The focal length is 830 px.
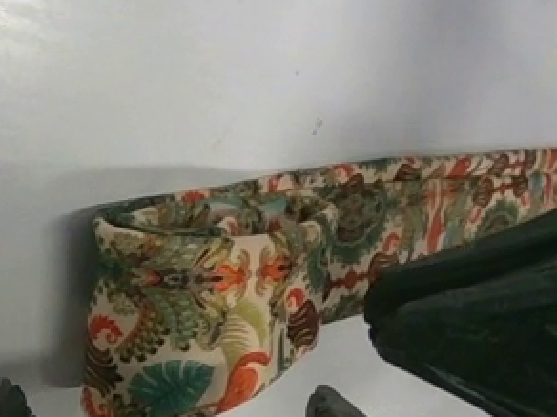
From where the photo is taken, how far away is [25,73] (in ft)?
0.476

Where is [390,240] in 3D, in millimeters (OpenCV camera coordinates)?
(33, 10, 253)

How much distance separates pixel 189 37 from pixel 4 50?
0.049 m

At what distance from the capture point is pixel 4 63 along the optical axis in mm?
141

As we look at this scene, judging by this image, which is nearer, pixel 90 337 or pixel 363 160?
pixel 90 337

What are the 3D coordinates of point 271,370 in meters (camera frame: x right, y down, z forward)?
(-0.002, 0.034, 0.172)

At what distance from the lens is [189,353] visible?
15.3 centimetres

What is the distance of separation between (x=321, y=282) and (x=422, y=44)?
0.328 ft

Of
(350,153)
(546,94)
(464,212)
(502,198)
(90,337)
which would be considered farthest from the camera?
(546,94)

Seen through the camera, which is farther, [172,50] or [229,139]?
[229,139]

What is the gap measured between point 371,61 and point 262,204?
73 mm

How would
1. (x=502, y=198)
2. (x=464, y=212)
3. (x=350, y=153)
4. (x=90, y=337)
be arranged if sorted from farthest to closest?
(x=502, y=198), (x=464, y=212), (x=350, y=153), (x=90, y=337)

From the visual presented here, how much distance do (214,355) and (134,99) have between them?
0.054 meters

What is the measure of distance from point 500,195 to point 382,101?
0.092 m

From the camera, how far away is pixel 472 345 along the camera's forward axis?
18.6 centimetres

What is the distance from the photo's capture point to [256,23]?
199 millimetres

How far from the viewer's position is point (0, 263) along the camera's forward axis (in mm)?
147

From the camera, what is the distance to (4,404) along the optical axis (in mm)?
123

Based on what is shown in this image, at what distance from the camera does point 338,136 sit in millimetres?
240

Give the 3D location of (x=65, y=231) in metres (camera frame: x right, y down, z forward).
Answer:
(-0.042, 0.004, 0.160)

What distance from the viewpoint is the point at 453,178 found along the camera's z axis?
11.48 inches

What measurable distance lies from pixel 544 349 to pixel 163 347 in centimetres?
8.8

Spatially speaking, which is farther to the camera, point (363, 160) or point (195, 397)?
point (363, 160)
